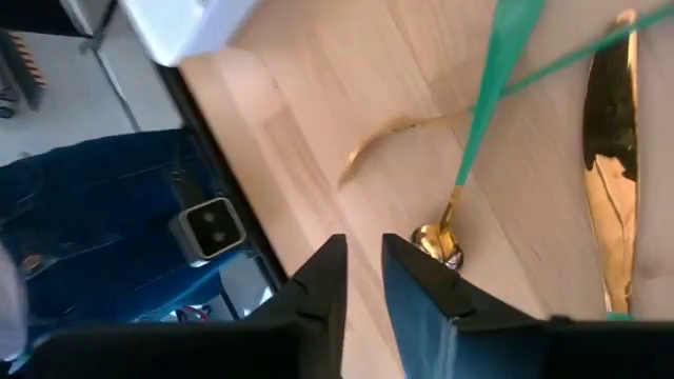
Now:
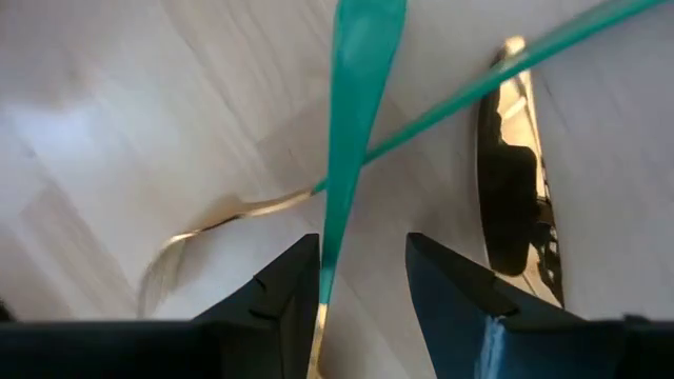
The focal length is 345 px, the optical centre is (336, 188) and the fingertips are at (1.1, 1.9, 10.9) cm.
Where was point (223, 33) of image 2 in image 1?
[418, 9]
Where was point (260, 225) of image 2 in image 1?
[421, 135]
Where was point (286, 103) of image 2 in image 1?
[453, 58]
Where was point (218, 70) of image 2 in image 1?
[410, 34]
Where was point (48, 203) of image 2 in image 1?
[281, 120]
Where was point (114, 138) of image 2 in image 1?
[332, 80]
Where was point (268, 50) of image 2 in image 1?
[446, 21]
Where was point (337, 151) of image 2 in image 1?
[484, 87]
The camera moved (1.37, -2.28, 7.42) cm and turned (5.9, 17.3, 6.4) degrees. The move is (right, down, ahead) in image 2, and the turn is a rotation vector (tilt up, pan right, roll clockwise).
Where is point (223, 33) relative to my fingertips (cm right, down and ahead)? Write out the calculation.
Same point in image 1: (418, 9)
Lens distortion: small
Corrected for the turn = (418, 9) rotated by (-5.9, -17.3, -6.4) degrees = (294, 53)
Parallax in x = 294 - 223 = 71 px
Pixels from centre = 294 - 336 = -42 px
Depth = (focal length · move right - pixels from centre · move ahead) / parallax = (345 · 1.37 - (-42) · 7.42) / 71 = (472.65 - (-311.64)) / 71 = 784.29 / 71 = 11.0 cm
Right of the camera = (x - centre x) · depth / focal length = (223 - 336) · 11.0 / 345 = -3.6 cm
Down from the camera = (y - centre y) · depth / focal length = (33 - 188) · 11.0 / 345 = -4.9 cm
From the fingertips = (right, down, depth) - fingertips = (-3.6, -4.9, 11.0) - (1.1, 1.9, 10.9) = (-4.7, -6.8, 0.1) cm
Between the fingers? no
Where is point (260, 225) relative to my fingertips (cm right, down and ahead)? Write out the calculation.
Same point in image 1: (421, 135)
Lens distortion: small
Corrected for the turn = (421, 135) rotated by (-5.9, -17.3, -6.4) degrees = (311, 169)
Parallax in y = 169 - 225 = -56 px
Pixels from centre = 169 - 188 = -19 px
Depth = (focal length · move down - pixels from centre · move ahead) / parallax = (345 · (-2.28) - (-19) · 7.42) / (-56) = (-786.6 - (-140.98)) / (-56) = -645.62 / (-56) = 11.5 cm
Right of the camera = (x - centre x) · depth / focal length = (260 - 336) · 11.5 / 345 = -2.5 cm
Down from the camera = (y - centre y) · depth / focal length = (225 - 188) · 11.5 / 345 = 1.2 cm
From the fingertips = (right, down, depth) - fingertips = (-2.5, 1.2, 11.5) - (1.1, 1.9, 10.9) = (-3.6, -0.7, 0.6) cm
Between the fingers? maybe
